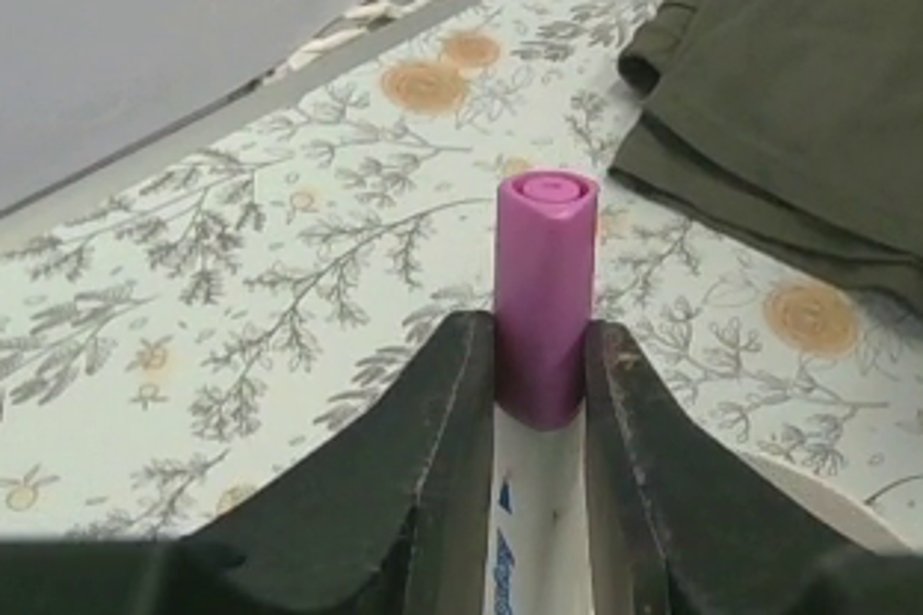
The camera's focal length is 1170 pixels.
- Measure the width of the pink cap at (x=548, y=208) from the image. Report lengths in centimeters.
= 1.2
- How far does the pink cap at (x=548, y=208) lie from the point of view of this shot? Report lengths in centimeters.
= 13.6
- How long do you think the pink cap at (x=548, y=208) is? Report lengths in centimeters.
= 3.2
